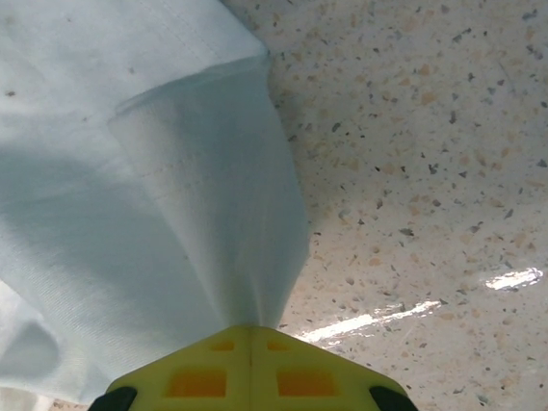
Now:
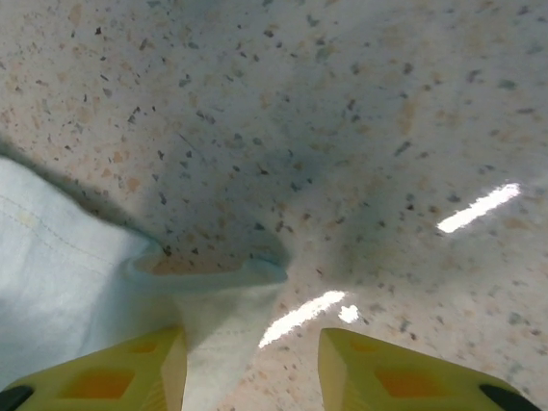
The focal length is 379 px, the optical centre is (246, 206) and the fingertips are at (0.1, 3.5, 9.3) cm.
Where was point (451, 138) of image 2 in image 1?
out of view
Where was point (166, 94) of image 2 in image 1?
[504, 23]
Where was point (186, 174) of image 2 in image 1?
[488, 100]
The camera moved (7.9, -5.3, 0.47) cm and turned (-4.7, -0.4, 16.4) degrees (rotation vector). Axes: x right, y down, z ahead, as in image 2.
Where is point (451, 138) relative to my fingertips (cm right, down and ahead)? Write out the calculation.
Match in image 1: out of view, so can't triangulate
Estimated depth ~ 8.8 cm
Right of the camera = (x - centre x) * depth / focal length = (451 - 246) * 8.8 / 379 = 4.8 cm
Down from the camera = (y - centre y) * depth / focal length = (138 - 206) * 8.8 / 379 = -1.6 cm
Offset = (right, down, depth) - fingertips = (4.8, -1.6, 8.8) - (0.1, 3.5, 9.3) = (4.7, -5.1, -0.5) cm
Between the fingers? no
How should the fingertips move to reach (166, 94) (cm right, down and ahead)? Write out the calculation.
Match in image 1: (504, 23)
Lens distortion: small
Corrected for the turn = (504, 23) rotated by (4.7, 0.4, -16.4) degrees = (451, -89)
Disparity in x = 451 - 166 = 285 px
Pixels from centre = 451 - 246 = 205 px
Depth = (focal length * move right - pixels from centre * move ahead) / disparity = (379 * 7.9 - 205 * 0.47) / 285 = (2994.1 - 96.35) / 285 = 2897.75 / 285 = 10.2 cm
Right of the camera = (x - centre x) * depth / focal length = (166 - 246) * 10.2 / 379 = -2.2 cm
Down from the camera = (y - centre y) * depth / focal length = (94 - 206) * 10.2 / 379 = -3.0 cm
Offset = (right, down, depth) - fingertips = (-2.2, -3.0, 10.2) - (0.1, 3.5, 9.3) = (-2.3, -6.5, 0.9) cm
Between the fingers? no
